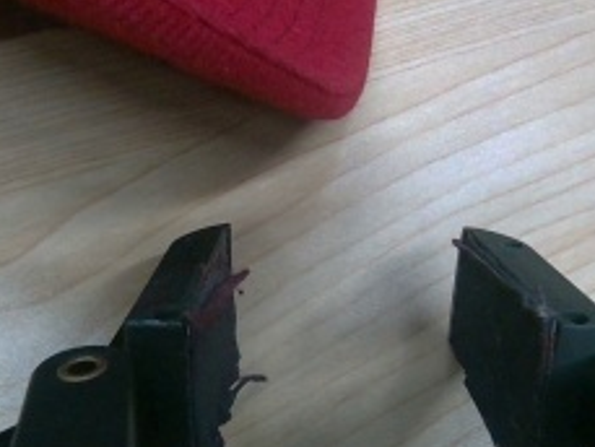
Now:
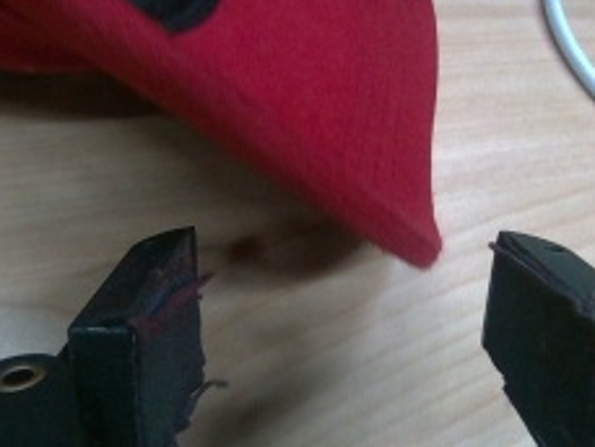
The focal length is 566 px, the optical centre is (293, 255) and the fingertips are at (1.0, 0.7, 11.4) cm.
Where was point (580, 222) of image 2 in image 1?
[578, 72]
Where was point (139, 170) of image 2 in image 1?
[25, 92]
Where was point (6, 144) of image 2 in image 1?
out of view
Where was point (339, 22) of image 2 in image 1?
out of view
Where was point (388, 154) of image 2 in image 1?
[311, 21]
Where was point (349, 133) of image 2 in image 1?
[258, 3]
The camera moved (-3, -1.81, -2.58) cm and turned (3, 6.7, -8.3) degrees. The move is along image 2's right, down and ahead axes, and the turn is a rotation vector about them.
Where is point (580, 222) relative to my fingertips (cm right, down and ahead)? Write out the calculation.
Match in image 1: (578, 72)
Lens distortion: small
Corrected for the turn = (578, 72) rotated by (-3, -6.7, 8.3) degrees = (516, 148)
Shift in y = 148 - 222 = -74 px
Pixels from centre = 148 - 255 = -107 px
Depth = (focal length * move down - pixels from centre * move ahead) / shift = (566 * (-1.81) - (-107) * (-2.58)) / (-74) = (-1024.46 - 276.06) / (-74) = -1300.52 / (-74) = 17.6 cm
Right of the camera = (x - centre x) * depth / focal length = (580 - 293) * 17.6 / 566 = 8.9 cm
Down from the camera = (y - centre y) * depth / focal length = (222 - 255) * 17.6 / 566 = -1.0 cm
From the fingertips = (right, down, depth) - fingertips = (8.9, -1.0, 17.6) - (1.0, 0.7, 11.4) = (7.9, -1.7, 6.2) cm
Between the fingers? no
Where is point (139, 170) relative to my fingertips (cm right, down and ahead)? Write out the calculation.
Match in image 1: (25, 92)
Lens distortion: small
Corrected for the turn = (25, 92) rotated by (-3, -6.7, 8.3) degrees = (-30, 71)
Shift in x = -30 - 139 = -169 px
Pixels from centre = -30 - 293 = -323 px
Depth = (focal length * move right - pixels from centre * move ahead) / shift = (566 * (-3) - (-323) * (-2.58)) / (-169) = (-1698 - 833.34) / (-169) = -2531.34 / (-169) = 15.0 cm
Right of the camera = (x - centre x) * depth / focal length = (139 - 293) * 15.0 / 566 = -4.1 cm
Down from the camera = (y - centre y) * depth / focal length = (170 - 255) * 15.0 / 566 = -2.3 cm
From the fingertips = (right, down, depth) - fingertips = (-4.1, -2.3, 15.0) - (1.0, 0.7, 11.4) = (-5.1, -3.0, 3.6) cm
Between the fingers? no
